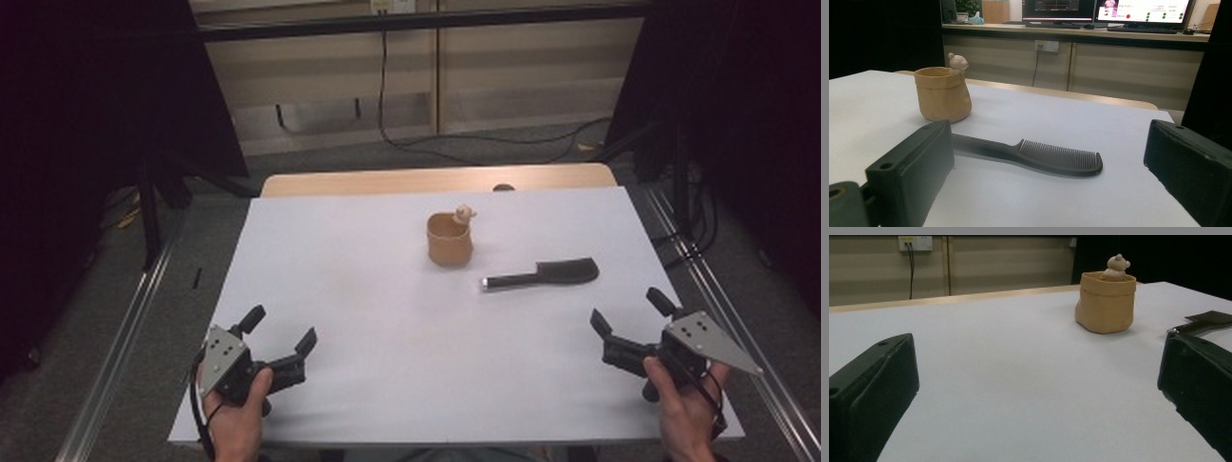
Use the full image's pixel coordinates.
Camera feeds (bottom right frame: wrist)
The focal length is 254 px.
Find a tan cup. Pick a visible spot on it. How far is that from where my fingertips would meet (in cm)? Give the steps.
Where the fingertips would meet: at (1034, 343), depth: about 11.4 cm
Tan cup: at (1105, 302), depth: about 34.7 cm
Forward = object depth - fingertip depth = 34.7 - 11.4 = 23.3 cm
Right of the fingertips: about 11.7 cm
Down from the fingertips: about -4.1 cm
Straight-line distance = sqrt(forward^2 + right^2 + down^2) = sqrt(23.3^2 + 11.7^2 + (-4.1)^2) = 26.4 cm
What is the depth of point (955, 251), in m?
1.48
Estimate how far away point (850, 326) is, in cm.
34.8
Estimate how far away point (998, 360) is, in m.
0.29
